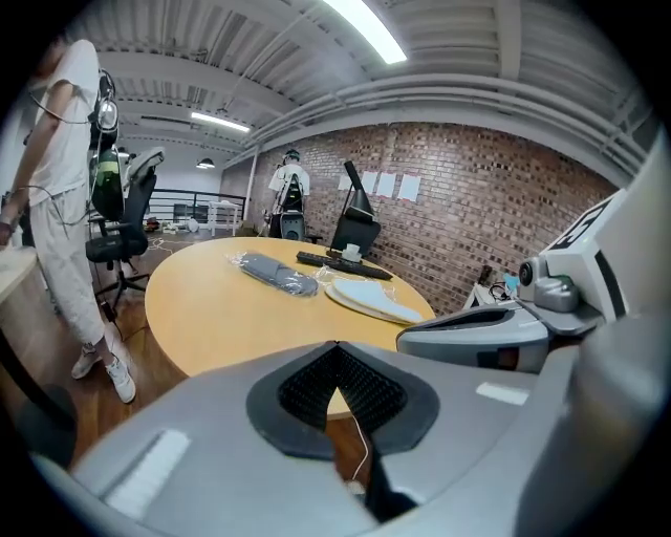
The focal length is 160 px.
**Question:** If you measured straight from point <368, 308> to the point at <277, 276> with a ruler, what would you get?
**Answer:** 0.9 feet.

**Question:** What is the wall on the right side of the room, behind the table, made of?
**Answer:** It is a brick wall.

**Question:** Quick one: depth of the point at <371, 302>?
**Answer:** 1.4 feet.

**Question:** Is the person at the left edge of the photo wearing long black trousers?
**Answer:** No, that person's trousers are light-coloured.

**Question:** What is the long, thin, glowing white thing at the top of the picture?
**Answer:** A ceiling light.

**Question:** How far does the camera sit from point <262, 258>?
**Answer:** 1.6 feet.

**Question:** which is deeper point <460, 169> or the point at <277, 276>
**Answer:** Point <460, 169>.

